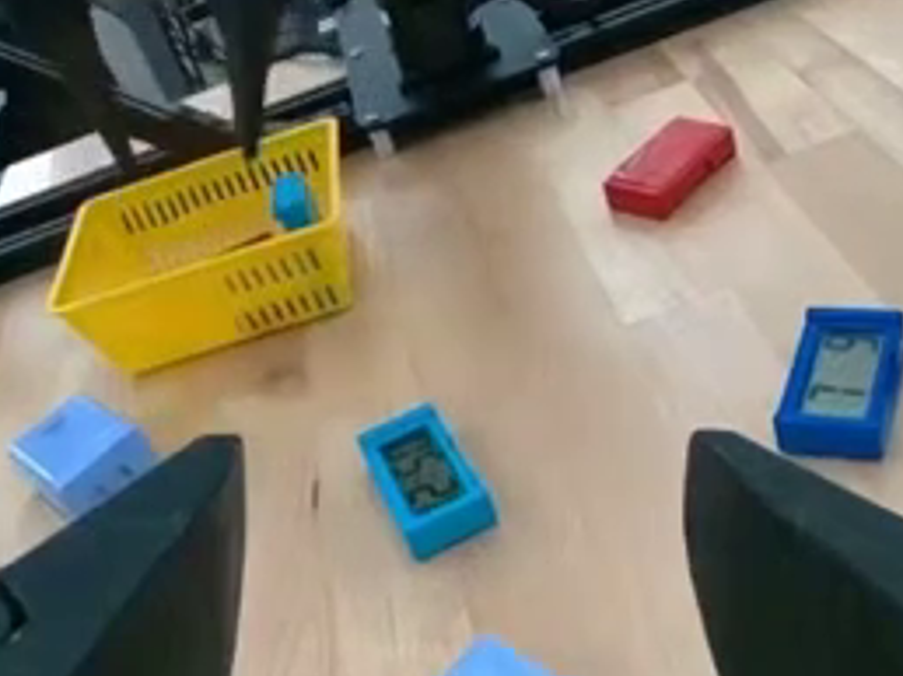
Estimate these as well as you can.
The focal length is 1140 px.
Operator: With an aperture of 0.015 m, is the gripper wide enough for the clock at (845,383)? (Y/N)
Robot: N.
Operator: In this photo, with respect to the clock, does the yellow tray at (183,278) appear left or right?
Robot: Left.
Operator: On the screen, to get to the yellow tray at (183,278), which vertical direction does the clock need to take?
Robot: Up.
